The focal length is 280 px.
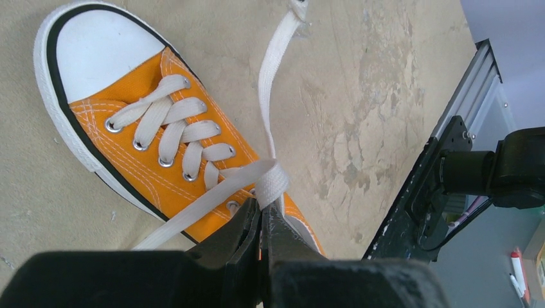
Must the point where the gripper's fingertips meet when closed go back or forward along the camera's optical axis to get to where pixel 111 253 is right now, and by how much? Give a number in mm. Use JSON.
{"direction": "back", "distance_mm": 115}

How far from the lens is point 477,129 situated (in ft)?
1.61

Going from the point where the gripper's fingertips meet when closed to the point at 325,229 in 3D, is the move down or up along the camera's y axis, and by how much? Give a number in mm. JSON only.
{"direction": "down", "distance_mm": 53}

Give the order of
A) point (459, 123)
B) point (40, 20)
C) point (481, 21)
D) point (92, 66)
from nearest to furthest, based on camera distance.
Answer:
point (92, 66) → point (40, 20) → point (459, 123) → point (481, 21)

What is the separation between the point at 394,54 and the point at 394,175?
160mm

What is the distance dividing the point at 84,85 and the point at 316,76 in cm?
20.8

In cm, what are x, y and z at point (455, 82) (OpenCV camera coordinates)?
(30.1, -12.5, 46.1)

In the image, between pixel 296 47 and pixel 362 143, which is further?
pixel 362 143

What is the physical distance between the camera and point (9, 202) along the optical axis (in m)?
0.16

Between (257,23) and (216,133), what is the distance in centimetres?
13.4

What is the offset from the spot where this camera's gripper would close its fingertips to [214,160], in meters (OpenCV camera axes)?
(-0.029, -0.023, 0.019)

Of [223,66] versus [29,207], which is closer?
[29,207]

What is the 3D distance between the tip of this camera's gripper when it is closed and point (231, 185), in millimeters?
22

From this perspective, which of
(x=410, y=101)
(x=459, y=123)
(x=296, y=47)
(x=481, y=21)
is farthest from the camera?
(x=481, y=21)

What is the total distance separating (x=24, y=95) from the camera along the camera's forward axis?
0.16 metres

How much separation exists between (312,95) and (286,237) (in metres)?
0.22

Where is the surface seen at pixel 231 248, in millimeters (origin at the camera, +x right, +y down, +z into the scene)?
(-13, 26, 79)

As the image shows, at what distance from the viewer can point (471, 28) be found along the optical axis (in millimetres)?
517

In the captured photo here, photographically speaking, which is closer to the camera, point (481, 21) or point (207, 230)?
point (207, 230)

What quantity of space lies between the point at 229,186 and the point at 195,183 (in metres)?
0.03

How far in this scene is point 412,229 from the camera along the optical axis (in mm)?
376

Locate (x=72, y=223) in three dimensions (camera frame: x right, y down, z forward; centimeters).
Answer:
(-13.0, 4.2, 17.3)

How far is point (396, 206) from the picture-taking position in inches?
14.28

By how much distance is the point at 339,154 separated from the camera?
30.8 centimetres

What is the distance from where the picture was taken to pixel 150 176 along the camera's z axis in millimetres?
164

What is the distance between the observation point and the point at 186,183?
170mm

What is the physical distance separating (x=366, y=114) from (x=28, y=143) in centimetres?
30.9
